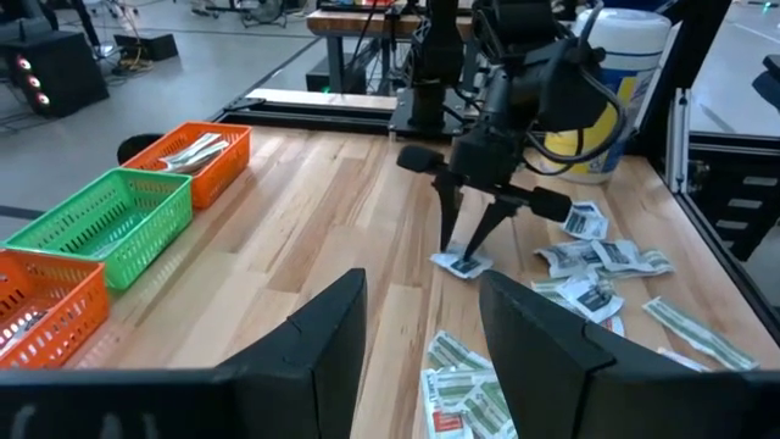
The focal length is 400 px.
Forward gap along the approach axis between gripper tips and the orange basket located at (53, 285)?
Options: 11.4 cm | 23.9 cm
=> 23.9 cm
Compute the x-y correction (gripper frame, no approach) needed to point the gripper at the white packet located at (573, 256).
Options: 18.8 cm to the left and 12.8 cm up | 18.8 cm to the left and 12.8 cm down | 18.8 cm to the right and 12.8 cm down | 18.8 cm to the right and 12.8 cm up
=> 18.8 cm to the right and 12.8 cm down
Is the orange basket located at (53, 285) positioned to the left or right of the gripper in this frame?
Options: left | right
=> left
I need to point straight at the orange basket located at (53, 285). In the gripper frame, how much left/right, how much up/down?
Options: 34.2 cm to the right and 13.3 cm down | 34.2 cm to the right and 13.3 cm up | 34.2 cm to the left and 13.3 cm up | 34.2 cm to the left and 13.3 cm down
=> 34.2 cm to the left and 13.3 cm down
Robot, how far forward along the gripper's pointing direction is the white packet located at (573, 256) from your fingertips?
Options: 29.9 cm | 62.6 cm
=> 29.9 cm
